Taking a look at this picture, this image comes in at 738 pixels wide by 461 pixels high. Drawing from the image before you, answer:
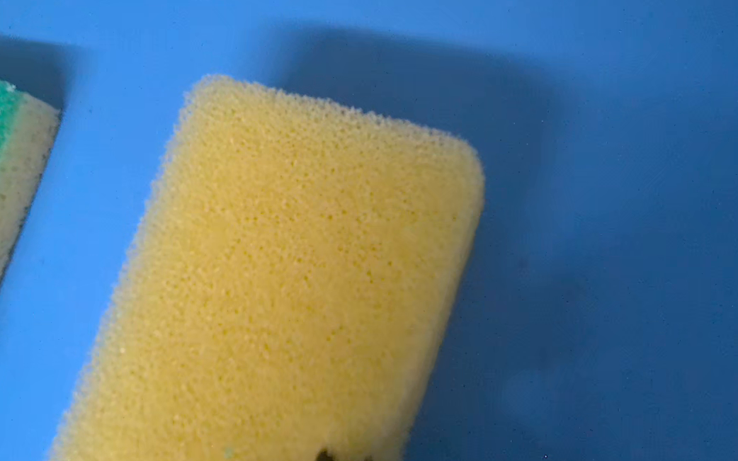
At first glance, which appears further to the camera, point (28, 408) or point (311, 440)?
point (28, 408)

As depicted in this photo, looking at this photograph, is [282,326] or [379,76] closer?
[282,326]

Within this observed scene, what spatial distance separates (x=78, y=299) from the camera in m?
0.137

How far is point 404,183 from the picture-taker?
0.092m

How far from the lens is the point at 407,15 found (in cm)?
13.3

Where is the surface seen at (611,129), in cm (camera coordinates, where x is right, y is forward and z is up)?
(5.7, 11.7, 2.3)

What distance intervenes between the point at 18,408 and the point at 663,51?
7.68 inches

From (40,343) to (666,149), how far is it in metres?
0.174

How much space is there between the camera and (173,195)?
3.87 inches

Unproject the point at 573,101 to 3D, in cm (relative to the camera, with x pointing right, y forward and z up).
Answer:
(5.0, 12.0, 3.0)

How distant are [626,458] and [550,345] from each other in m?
0.024

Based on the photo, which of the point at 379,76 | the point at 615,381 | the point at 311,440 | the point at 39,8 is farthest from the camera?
the point at 39,8

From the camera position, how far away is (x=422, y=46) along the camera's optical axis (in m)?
0.131

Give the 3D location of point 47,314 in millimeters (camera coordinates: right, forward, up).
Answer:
(-97, 138, -24)

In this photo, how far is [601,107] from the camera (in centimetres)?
11.9

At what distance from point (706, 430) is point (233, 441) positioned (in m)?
0.094

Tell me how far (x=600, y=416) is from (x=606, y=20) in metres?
0.088

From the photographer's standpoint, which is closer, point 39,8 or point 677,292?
point 677,292

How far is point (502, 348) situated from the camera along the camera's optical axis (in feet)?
0.371

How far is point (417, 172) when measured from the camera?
9.2 cm

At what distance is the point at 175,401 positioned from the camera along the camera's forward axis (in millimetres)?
88

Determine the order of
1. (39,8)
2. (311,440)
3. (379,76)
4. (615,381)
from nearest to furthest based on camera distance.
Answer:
(311,440) → (615,381) → (379,76) → (39,8)

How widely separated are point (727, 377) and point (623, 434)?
0.076 feet
